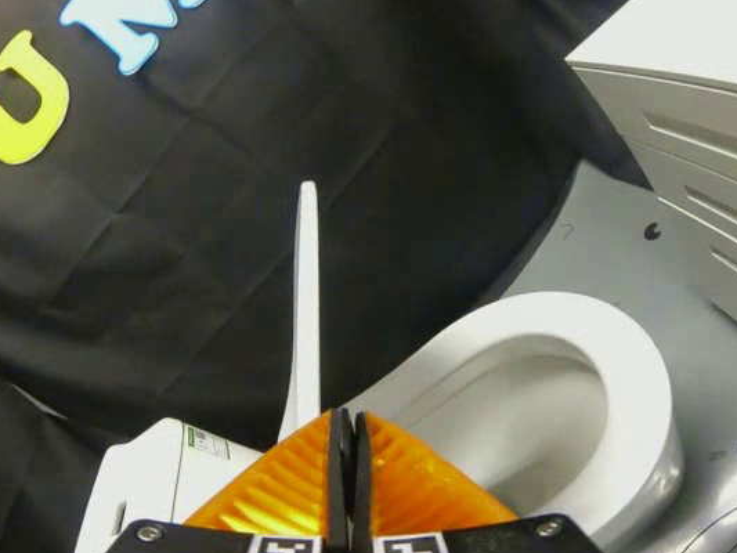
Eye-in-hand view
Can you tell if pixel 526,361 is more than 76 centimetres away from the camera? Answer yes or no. no
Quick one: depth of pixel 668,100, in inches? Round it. 11
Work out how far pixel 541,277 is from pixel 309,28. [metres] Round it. 0.87
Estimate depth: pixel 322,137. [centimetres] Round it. 93
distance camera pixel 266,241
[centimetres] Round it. 97
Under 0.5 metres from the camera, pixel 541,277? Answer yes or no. no
